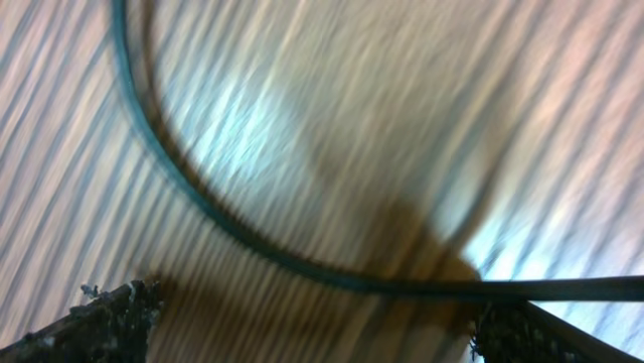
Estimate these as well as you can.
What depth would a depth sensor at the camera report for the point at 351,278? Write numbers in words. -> Ninety-six millimetres.
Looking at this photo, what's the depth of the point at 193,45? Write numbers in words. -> Ninety-three millimetres.
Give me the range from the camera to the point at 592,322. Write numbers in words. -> Ninety-four millimetres.
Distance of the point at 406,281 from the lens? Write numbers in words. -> Ninety-five millimetres.
